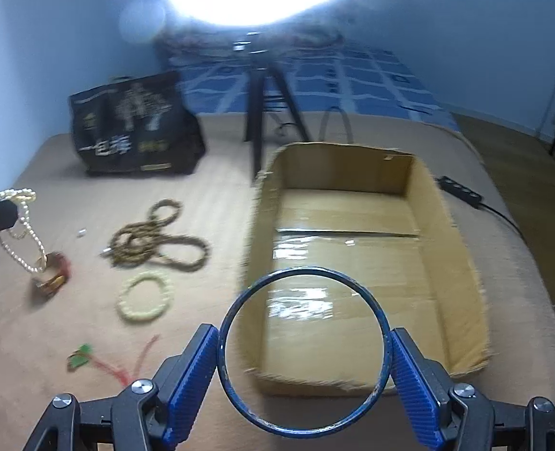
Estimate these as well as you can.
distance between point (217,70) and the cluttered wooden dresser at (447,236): not in the image
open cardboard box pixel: (465,254)
